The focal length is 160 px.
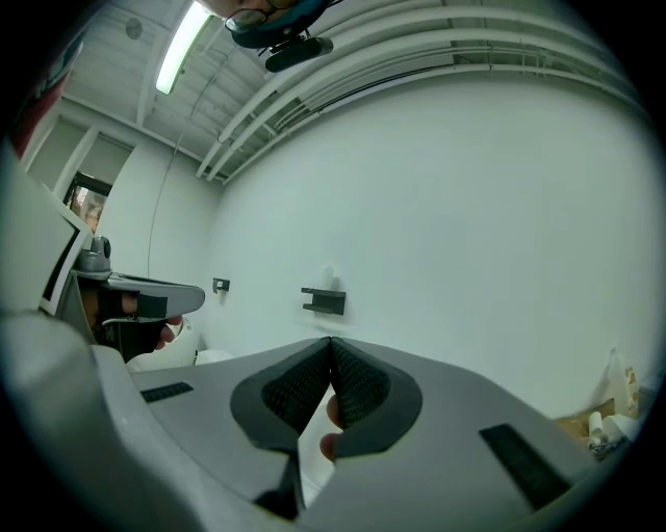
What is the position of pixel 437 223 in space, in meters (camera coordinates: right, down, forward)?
(0.376, -0.136, 0.494)

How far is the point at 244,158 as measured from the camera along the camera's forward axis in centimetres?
185.7

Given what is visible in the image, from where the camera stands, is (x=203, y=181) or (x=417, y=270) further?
(x=203, y=181)

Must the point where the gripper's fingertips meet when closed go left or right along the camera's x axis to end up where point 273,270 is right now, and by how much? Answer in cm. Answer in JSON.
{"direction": "left", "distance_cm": 35.2}

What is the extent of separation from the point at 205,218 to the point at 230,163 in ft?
3.003

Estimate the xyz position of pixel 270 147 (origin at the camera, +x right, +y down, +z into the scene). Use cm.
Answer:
(-66.7, -122.7, 139.3)

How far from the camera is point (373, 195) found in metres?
0.664

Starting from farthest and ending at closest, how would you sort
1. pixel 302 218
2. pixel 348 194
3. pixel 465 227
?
pixel 302 218, pixel 348 194, pixel 465 227

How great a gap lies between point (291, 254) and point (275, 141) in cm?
131.0

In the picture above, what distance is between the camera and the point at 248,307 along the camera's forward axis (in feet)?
3.232

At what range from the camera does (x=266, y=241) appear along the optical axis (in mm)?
1022

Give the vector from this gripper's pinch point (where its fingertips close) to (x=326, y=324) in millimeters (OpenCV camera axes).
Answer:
(-20, 217, 538)

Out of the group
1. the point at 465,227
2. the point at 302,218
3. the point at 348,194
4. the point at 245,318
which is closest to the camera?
the point at 465,227

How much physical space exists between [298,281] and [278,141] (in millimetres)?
1625

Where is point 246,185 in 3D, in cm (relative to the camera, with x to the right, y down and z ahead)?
(-97.5, -86.3, 154.2)

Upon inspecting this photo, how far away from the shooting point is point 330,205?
78.7cm

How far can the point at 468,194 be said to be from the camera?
0.445m

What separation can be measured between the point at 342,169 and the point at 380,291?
68.1 cm

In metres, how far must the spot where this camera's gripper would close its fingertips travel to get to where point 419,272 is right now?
0.495

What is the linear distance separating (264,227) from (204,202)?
5.539ft

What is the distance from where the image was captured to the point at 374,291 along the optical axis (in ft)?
1.871

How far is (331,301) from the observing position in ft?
2.049

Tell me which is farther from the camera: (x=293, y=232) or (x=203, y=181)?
(x=203, y=181)

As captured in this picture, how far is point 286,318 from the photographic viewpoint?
775 mm

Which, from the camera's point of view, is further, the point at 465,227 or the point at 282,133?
the point at 282,133

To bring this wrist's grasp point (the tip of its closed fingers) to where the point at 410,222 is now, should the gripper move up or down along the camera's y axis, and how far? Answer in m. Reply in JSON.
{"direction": "up", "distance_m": 0.200}

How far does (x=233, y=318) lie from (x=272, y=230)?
752 millimetres
